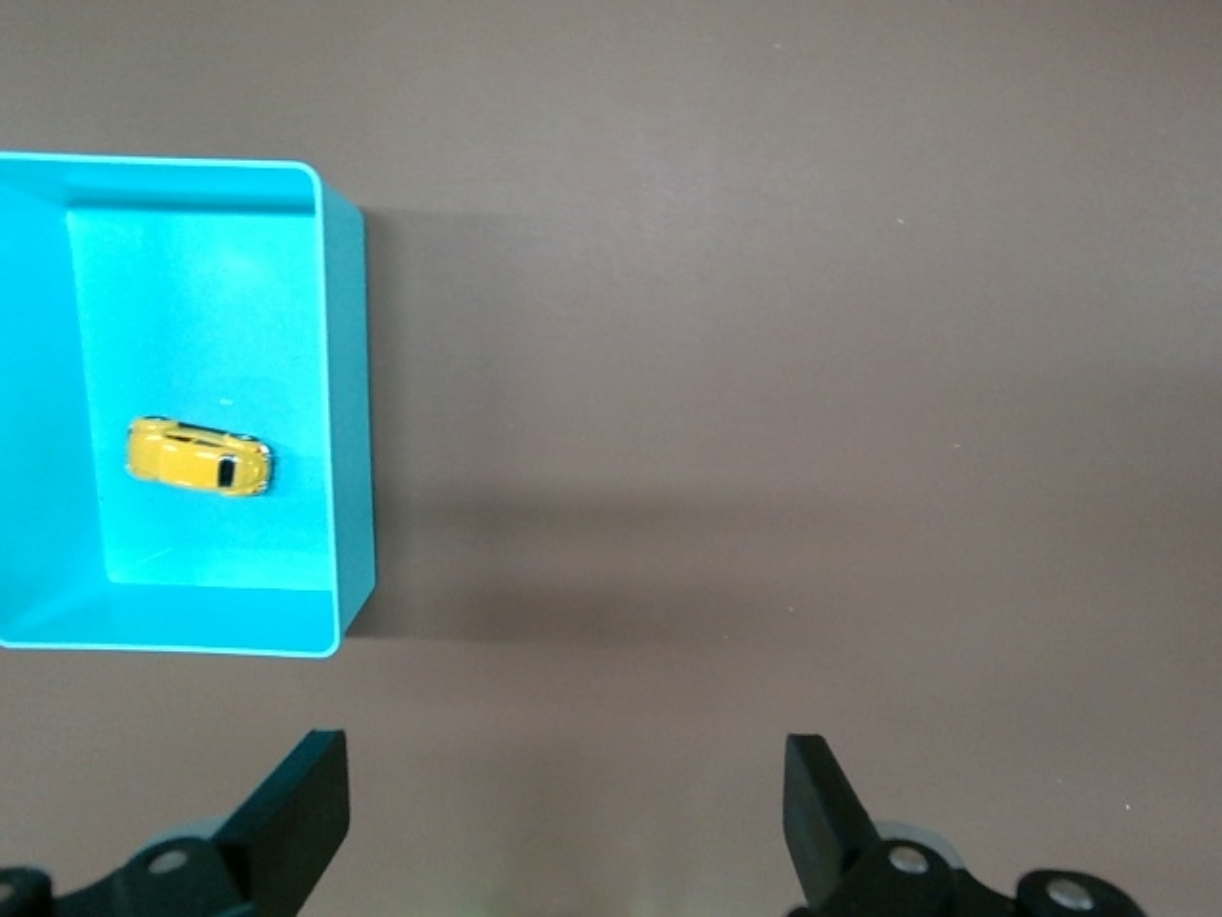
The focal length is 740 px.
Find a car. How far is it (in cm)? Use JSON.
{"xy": [197, 461], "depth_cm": 54.8}
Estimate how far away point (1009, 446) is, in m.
0.576
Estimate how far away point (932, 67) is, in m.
0.526
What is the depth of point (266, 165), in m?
0.449
